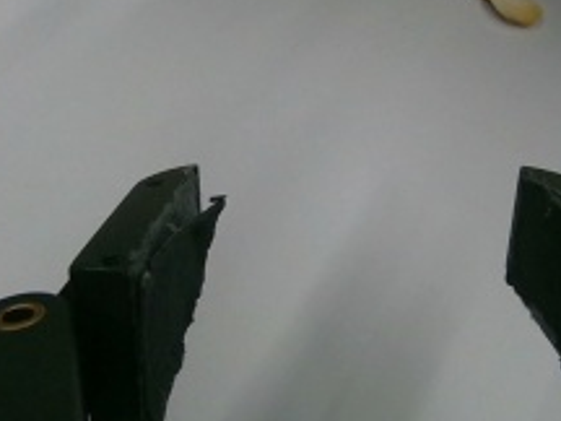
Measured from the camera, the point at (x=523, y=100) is 23.3 cm away.
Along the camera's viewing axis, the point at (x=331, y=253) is 19.5 cm out.
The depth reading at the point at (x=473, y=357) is 17.8 cm.
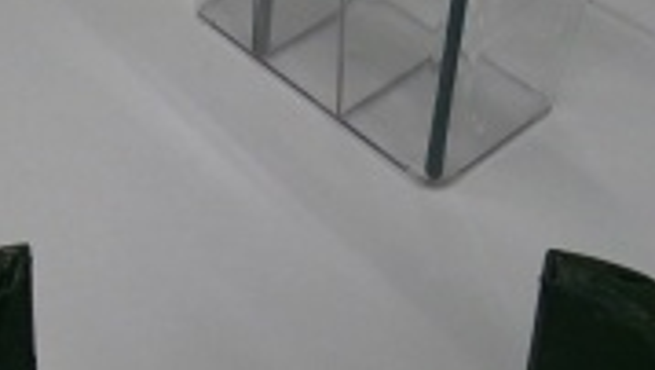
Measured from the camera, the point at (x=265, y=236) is 24.2 cm away.
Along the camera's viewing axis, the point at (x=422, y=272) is 23.4 cm out.
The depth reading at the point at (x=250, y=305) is 22.5 cm.
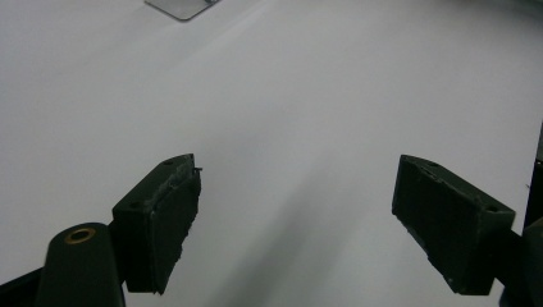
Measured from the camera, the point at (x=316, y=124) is 21.4 cm away.
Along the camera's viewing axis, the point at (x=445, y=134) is 21.9 cm out.
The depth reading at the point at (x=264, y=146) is 20.1 cm.
